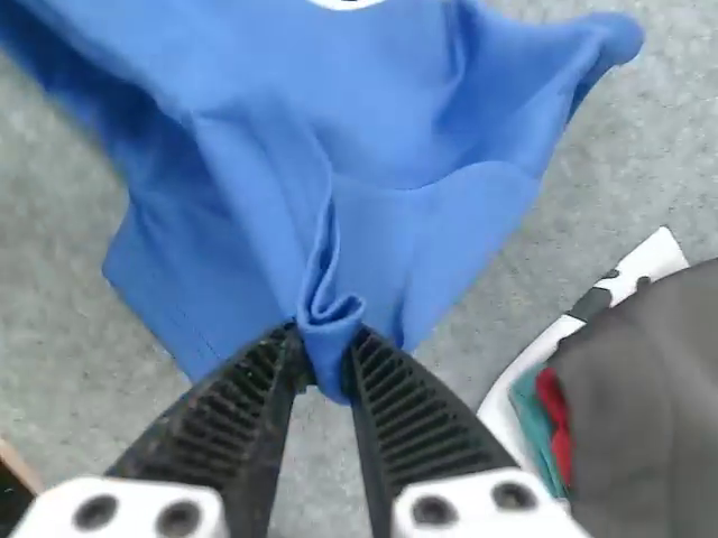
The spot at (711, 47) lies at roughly 26.0 cm from the camera.
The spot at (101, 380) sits 25.4 cm from the camera.
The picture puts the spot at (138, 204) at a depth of 23.7 cm.
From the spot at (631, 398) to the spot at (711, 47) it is 18.9 cm.
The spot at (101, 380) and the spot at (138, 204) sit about 9.1 cm from each other.
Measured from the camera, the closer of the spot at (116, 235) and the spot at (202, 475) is the spot at (202, 475).
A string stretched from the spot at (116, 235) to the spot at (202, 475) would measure 18.7 cm.
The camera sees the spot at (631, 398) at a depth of 20.1 cm.
